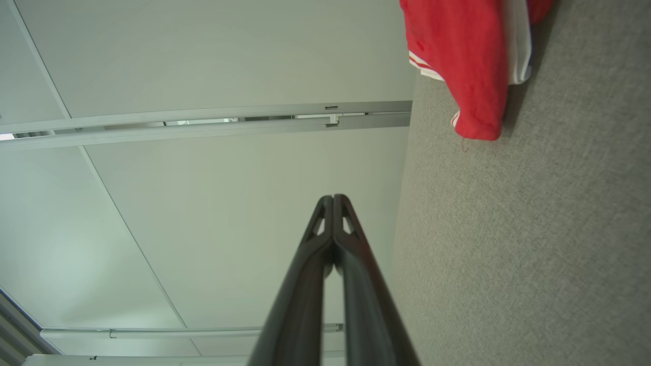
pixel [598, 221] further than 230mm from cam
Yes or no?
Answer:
no
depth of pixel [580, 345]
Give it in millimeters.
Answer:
124mm
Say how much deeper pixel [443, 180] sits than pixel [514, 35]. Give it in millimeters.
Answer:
125mm
